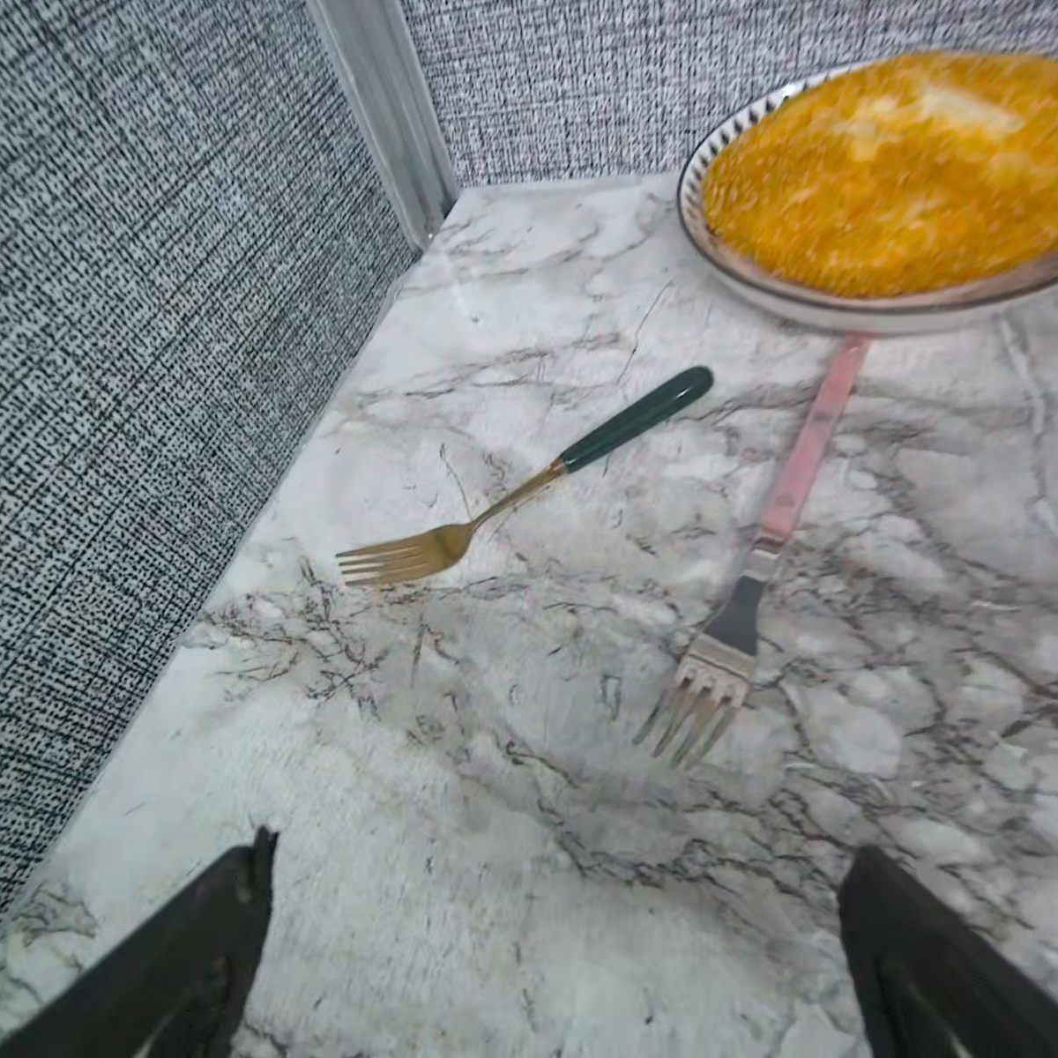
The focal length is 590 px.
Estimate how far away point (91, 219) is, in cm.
28.8
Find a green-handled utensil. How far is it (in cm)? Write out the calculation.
Position in the image: (418, 556)
Edges: (351, 583), (692, 402)
Size in the image = sqrt((692 - 351)^2 + (583 - 402)^2) = 386 px
True size ≈ 17.6 cm
Distance from the camera = focal length * true size / size in the image = 590 * 17.6 / 386 = 26.9 cm
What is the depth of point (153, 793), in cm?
24.0
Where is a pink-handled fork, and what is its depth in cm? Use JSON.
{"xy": [718, 666], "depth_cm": 20.5}
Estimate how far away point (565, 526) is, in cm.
25.8
